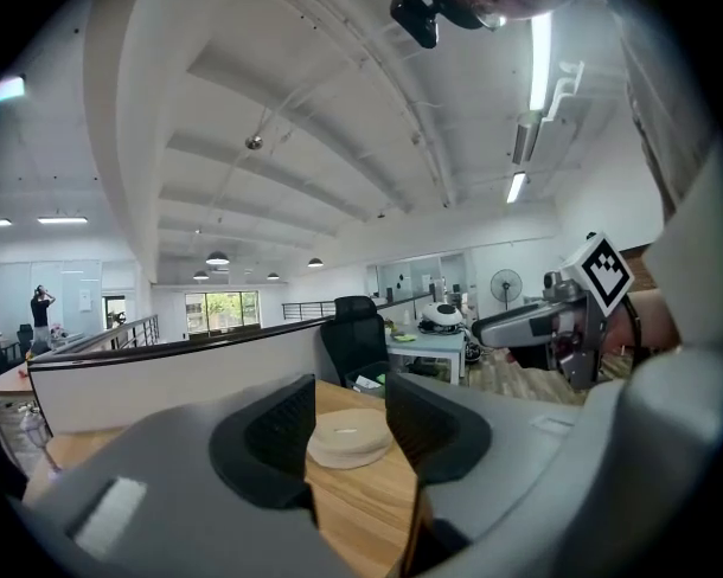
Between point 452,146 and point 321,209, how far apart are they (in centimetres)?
372.2

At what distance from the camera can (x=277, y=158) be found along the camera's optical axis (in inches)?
107.58

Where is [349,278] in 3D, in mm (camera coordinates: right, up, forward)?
(-417, 340, 5951)

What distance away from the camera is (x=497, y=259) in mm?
4229

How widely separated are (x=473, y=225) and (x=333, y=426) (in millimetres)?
5617

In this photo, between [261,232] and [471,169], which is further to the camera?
[261,232]

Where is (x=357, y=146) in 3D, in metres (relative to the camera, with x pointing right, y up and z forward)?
(-0.049, 2.523, 2.671)

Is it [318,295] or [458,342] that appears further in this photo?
[318,295]

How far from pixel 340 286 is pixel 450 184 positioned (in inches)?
171.40

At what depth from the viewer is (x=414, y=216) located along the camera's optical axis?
528.0 cm

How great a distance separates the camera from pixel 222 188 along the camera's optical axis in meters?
2.95

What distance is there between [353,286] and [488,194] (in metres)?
4.89

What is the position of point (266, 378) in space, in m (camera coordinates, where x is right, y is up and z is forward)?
(-0.475, -0.451, 0.771)

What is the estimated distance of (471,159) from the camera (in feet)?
9.16

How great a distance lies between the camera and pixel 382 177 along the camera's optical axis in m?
3.69

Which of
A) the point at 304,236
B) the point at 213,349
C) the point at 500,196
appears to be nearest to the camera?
the point at 213,349

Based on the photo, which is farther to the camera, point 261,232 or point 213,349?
point 261,232

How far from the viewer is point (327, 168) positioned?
3320 millimetres

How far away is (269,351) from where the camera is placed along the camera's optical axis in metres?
0.82

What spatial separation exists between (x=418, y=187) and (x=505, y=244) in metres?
2.78

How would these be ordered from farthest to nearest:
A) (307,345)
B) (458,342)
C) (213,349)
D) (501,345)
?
(458,342) → (307,345) → (213,349) → (501,345)

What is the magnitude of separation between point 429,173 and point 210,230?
5857mm

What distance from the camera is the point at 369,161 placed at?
10.270 ft
